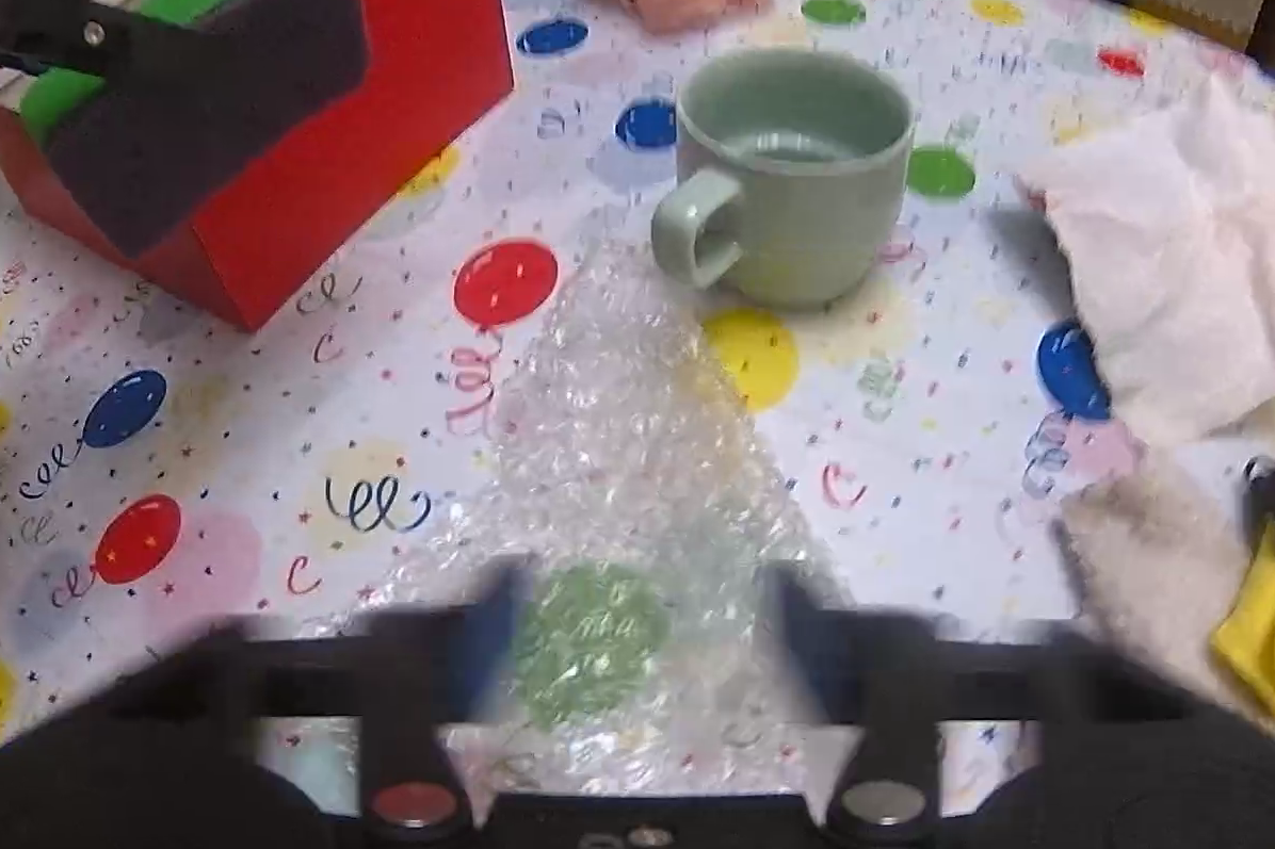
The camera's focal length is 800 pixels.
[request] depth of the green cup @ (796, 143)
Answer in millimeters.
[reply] 308 millimeters.
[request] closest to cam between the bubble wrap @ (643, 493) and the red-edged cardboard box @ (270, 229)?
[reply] The bubble wrap.
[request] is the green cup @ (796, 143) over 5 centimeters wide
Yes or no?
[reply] Yes.
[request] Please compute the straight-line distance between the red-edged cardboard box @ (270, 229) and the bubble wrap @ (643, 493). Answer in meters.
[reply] 0.187 meters.
